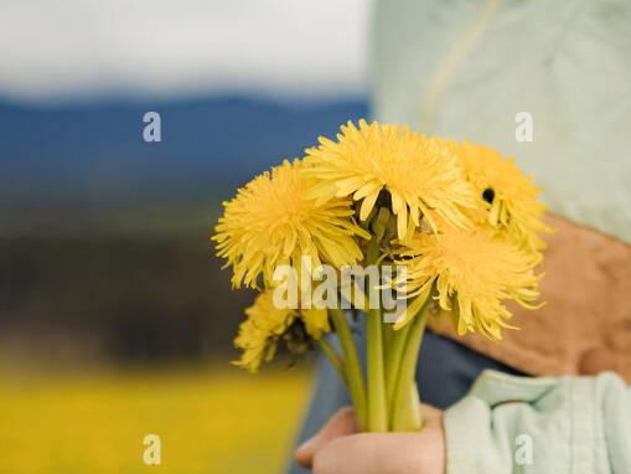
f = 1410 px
The bouquet of dandelions near (393,282) lies at a distance from the yellow dandelion flower near (392,176) of about 1.2 inches.
In this image, the depth of the yellow dandelion flower near (392,176) is roughly 15.1 inches.
The depth of the bouquet of dandelions is 15.6 inches.
The depth at the spot at (522,65) is 19.2 inches.
The spot at (510,97) appears at a camera distance of 19.1 inches.
From the viewpoint of this photo, the spot at (606,206) is 18.2 inches away.
